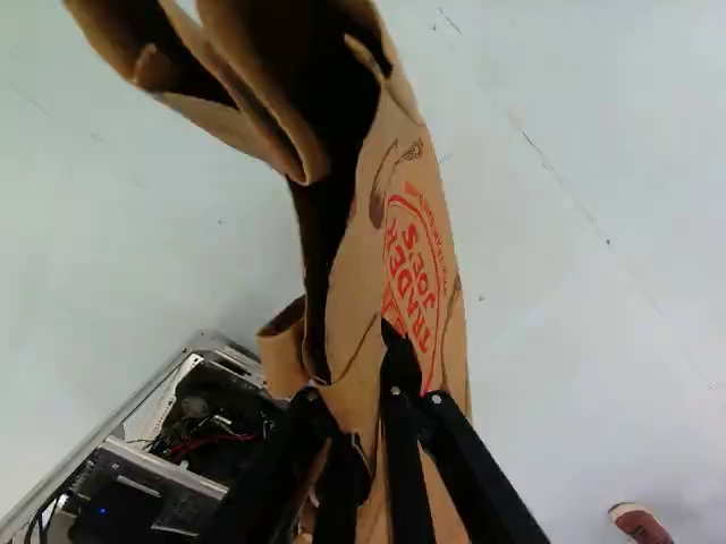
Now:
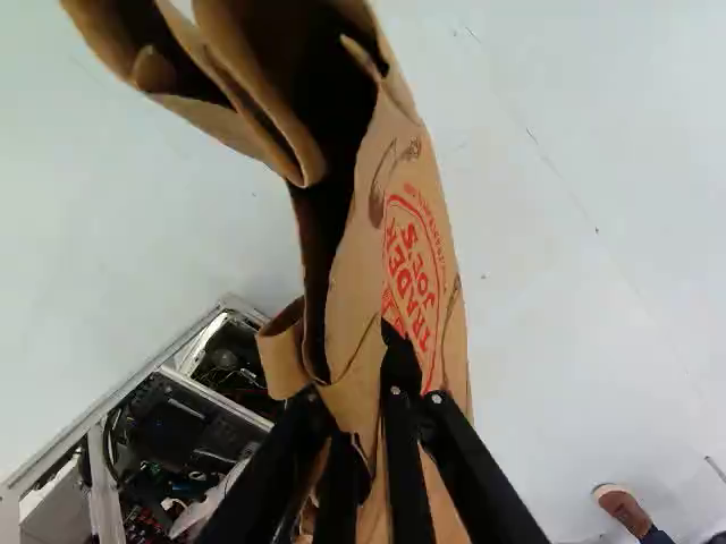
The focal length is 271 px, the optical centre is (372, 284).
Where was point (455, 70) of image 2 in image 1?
[436, 71]
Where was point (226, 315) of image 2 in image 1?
[196, 357]
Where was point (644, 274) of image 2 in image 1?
[662, 286]
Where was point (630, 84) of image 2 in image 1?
[640, 74]
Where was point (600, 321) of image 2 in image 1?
[614, 339]
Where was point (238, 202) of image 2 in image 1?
[203, 231]
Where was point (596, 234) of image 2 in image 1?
[605, 245]
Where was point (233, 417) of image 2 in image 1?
[191, 492]
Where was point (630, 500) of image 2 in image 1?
[649, 519]
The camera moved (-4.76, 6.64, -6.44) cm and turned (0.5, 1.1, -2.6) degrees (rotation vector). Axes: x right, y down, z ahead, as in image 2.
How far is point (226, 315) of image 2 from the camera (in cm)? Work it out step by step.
Same point in image 1: (196, 357)
Lens distortion: small
With the camera's turn undone = (196, 357) rotated by (-0.5, -1.1, 2.6) degrees = (185, 352)
Disparity in x = 185 - 226 = -41 px
Pixels from centre = 185 - 372 = -187 px
Depth = (focal length * move right - pixels from centre * move ahead) / disparity = (271 * (-4.76) - (-187) * (-6.44)) / (-41) = (-1289.96 - 1204.28) / (-41) = -2494.24 / (-41) = 60.8 cm
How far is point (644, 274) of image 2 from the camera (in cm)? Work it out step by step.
Same point in image 1: (662, 286)
Lens distortion: too large to triangulate
Estimated depth: about 68.6 cm
